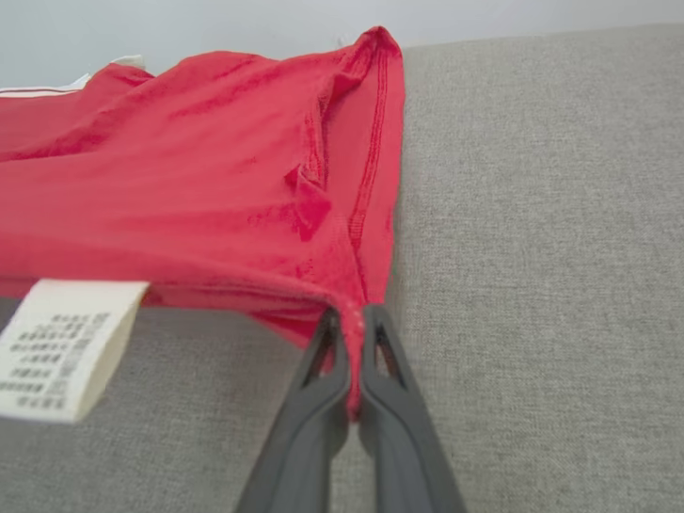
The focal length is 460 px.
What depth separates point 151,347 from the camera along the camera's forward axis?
0.631 feet

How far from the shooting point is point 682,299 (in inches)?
6.43

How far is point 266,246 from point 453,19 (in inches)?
20.71

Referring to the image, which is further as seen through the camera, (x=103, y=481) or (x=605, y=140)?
(x=605, y=140)

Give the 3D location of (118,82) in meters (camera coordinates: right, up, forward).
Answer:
(-0.169, 0.131, 0.350)

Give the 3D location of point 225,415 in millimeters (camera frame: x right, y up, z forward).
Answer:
(-42, -57, 168)

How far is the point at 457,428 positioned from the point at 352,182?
11.5 cm

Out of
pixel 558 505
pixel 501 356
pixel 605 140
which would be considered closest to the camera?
pixel 558 505

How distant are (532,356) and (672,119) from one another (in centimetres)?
16.5

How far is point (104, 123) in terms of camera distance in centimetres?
29.0

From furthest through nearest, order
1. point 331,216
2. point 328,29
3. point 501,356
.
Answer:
1. point 328,29
2. point 331,216
3. point 501,356

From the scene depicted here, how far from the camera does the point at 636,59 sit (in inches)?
11.14

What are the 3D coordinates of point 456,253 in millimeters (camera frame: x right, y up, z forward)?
(48, 1, 193)

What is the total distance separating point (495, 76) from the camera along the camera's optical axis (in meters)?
0.29

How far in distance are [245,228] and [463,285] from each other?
8.8cm

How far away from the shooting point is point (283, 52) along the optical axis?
25.16 inches

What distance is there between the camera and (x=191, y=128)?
11.03 inches

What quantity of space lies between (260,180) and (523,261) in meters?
0.12

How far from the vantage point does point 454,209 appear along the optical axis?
21.0cm

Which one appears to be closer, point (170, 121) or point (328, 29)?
point (170, 121)

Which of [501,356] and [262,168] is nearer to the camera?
[501,356]

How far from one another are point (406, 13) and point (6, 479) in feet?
1.95

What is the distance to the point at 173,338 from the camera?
194 millimetres
